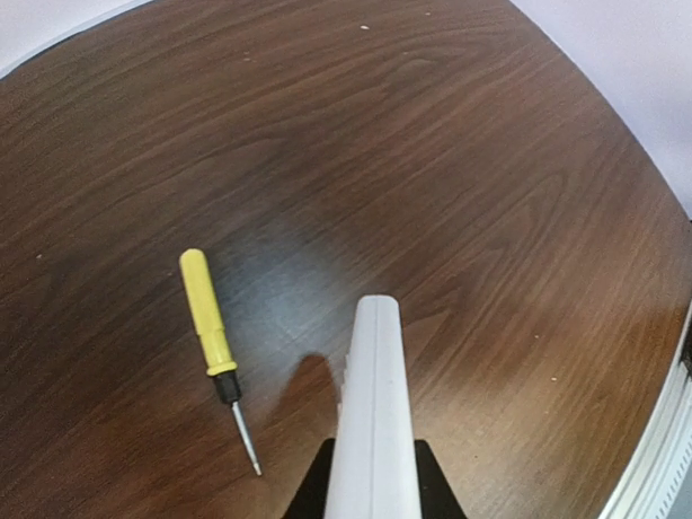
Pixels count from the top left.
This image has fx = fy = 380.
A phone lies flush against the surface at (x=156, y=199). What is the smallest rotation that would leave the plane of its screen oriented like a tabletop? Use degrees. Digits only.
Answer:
0
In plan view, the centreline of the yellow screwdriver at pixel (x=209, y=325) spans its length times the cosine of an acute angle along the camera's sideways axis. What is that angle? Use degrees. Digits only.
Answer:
70
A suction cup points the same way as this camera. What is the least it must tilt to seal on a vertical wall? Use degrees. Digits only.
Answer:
67
